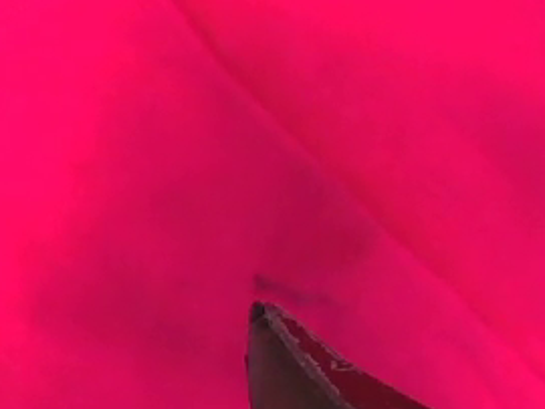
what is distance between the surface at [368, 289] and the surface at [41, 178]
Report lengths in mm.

91

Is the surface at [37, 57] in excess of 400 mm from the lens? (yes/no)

no

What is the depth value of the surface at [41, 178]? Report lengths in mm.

195

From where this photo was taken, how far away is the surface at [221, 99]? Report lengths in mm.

197

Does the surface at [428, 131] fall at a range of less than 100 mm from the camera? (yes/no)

no

